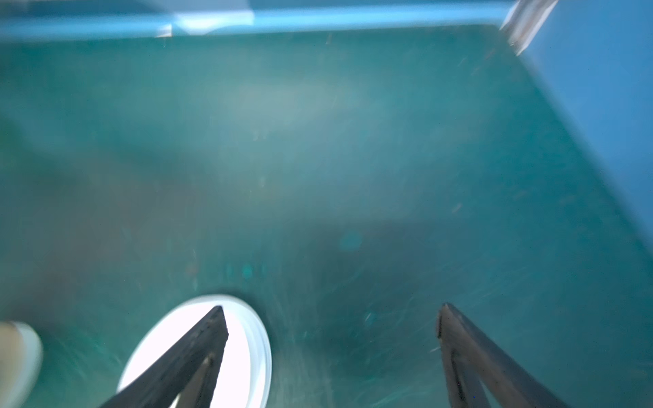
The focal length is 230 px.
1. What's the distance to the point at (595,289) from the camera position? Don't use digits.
seventeen centimetres
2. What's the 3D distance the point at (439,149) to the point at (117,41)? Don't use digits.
fifty-one centimetres
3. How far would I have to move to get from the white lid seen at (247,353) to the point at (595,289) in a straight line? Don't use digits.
twenty-five centimetres
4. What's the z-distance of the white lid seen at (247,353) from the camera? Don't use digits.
fifteen centimetres
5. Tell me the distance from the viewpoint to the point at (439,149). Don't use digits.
twenty-four centimetres
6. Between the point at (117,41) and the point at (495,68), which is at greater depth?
the point at (117,41)
